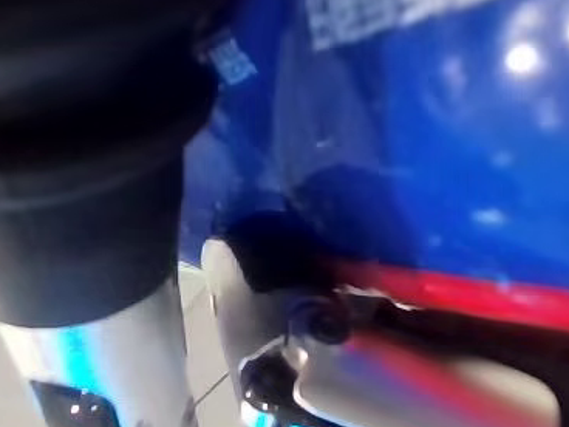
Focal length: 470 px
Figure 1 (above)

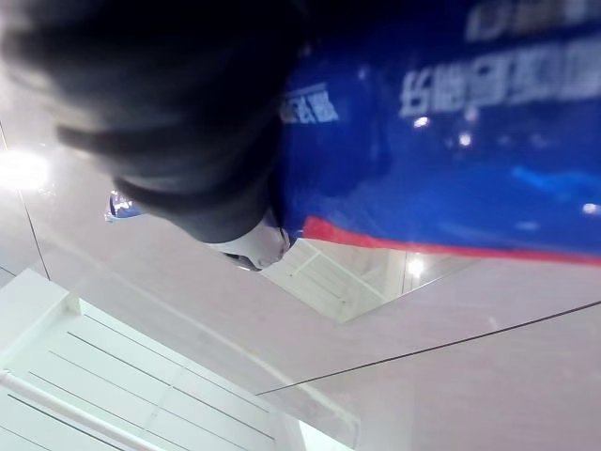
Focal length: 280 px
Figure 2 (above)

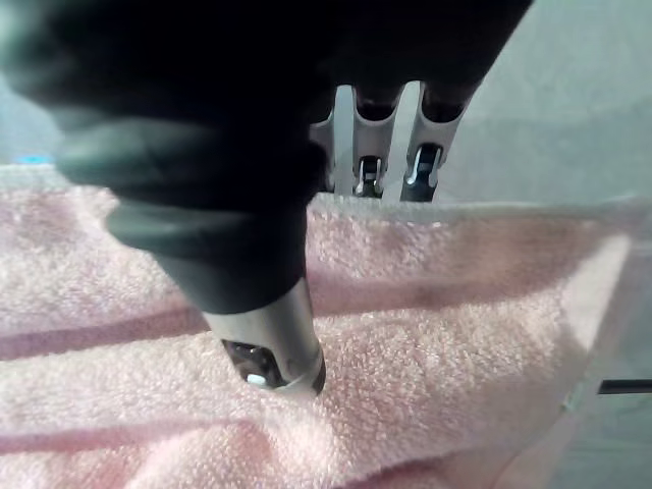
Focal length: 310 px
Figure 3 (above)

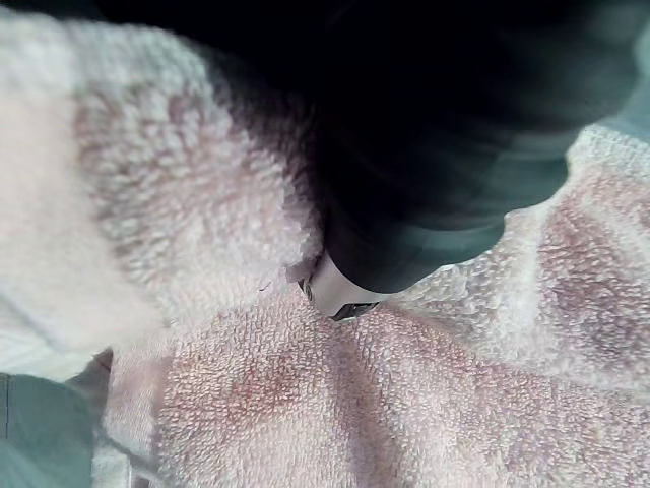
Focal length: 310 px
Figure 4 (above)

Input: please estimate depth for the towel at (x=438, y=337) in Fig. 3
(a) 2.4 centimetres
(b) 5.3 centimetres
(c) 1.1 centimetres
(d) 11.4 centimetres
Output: d
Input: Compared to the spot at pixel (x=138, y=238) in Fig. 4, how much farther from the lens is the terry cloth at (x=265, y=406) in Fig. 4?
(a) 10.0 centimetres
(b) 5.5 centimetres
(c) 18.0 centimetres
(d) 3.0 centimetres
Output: b
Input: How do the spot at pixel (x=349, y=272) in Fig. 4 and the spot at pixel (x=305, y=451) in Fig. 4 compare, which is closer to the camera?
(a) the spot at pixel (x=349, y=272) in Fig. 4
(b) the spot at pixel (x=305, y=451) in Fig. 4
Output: a
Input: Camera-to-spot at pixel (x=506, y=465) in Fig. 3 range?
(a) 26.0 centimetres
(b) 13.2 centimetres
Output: b
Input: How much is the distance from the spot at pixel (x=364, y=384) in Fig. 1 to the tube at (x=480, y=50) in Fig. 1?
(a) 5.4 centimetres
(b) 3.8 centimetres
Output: a
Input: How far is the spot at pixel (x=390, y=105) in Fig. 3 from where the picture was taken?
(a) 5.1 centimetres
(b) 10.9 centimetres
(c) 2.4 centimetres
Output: b
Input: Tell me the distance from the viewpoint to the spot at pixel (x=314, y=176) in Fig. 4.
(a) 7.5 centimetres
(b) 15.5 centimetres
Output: a
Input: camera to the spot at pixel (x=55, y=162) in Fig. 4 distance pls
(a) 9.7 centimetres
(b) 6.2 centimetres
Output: b
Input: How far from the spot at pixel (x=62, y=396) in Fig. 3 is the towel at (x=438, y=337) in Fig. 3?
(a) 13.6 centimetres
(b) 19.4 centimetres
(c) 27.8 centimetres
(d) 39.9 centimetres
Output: a
